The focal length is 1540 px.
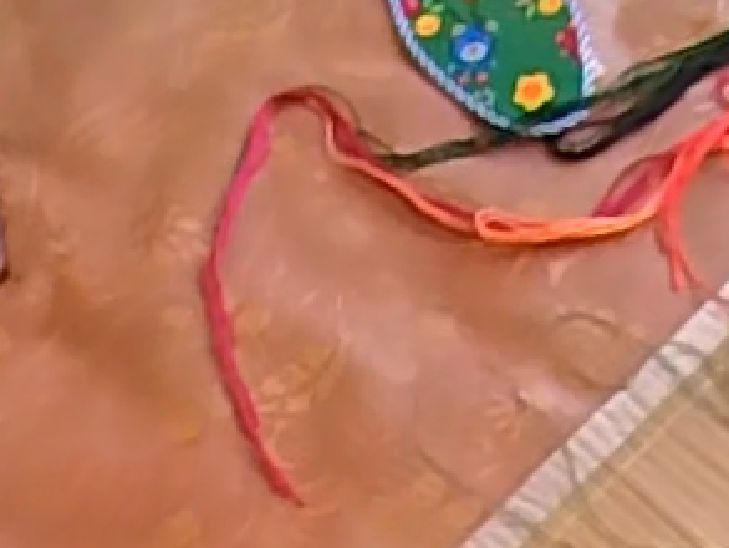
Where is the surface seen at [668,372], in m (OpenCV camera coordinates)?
(0.120, 0.039, 0.604)

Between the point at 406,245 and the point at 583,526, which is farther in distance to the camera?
the point at 406,245

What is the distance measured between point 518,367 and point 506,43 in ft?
0.520

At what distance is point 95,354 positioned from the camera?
63.1cm

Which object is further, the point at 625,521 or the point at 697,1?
the point at 697,1

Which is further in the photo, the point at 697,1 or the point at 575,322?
the point at 697,1

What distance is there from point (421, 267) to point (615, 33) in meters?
0.148

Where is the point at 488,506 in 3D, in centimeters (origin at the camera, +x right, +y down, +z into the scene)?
(4.7, 8.9, 58.5)

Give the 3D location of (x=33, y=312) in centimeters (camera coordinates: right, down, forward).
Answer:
(-13.5, 1.6, 64.6)

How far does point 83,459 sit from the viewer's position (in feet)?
1.995

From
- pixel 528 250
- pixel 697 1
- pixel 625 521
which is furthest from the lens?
pixel 697 1

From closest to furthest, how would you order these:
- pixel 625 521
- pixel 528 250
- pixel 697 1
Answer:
pixel 625 521
pixel 528 250
pixel 697 1

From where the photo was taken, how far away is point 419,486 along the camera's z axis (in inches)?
23.28

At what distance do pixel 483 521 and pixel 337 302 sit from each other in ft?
0.368

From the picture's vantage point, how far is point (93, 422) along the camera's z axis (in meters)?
0.617

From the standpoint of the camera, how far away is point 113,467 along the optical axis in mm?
605

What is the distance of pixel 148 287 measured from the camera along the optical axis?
640 millimetres

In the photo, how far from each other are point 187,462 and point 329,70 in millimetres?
192

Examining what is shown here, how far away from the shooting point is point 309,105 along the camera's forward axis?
0.683m

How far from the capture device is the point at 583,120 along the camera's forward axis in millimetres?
663

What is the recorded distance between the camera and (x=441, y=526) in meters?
0.583

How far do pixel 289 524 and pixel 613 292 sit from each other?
0.161m

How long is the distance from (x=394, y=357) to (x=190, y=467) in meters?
0.091
